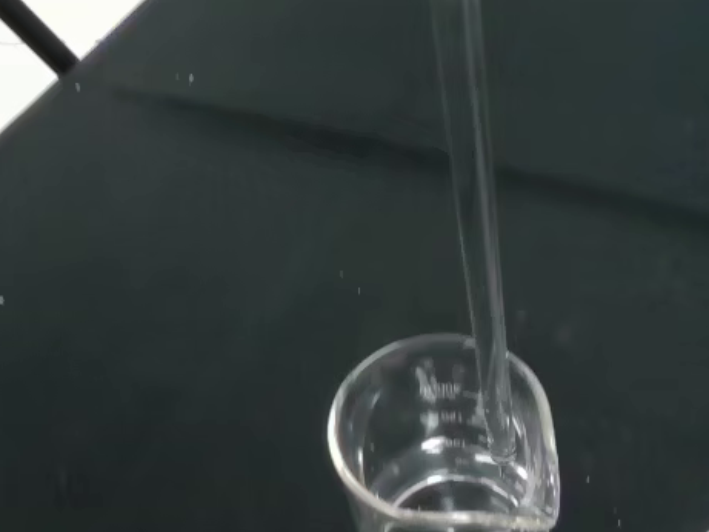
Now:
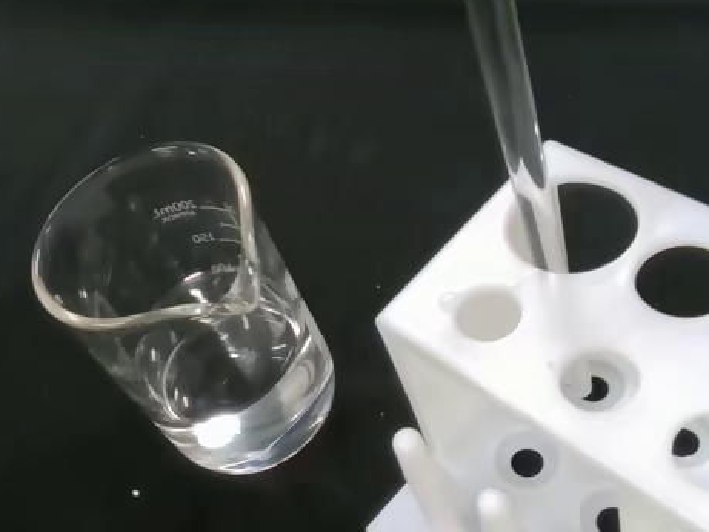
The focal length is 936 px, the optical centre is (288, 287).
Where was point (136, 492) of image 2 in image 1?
out of view
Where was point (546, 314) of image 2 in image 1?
out of view
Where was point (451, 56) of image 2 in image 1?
[660, 254]
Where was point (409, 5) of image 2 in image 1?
[615, 194]
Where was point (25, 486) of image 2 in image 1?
out of view
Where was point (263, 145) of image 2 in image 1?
[466, 306]
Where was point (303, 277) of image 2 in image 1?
hidden
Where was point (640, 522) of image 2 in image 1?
out of view
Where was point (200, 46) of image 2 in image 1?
[401, 192]
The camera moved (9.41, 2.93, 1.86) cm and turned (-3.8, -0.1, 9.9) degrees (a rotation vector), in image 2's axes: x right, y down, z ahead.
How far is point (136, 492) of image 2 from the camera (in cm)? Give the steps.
In image 1: out of view, so can't triangulate
Estimated depth: about 33.6 cm
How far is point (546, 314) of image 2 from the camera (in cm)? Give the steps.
In image 1: out of view, so can't triangulate
Estimated depth: about 22.2 cm
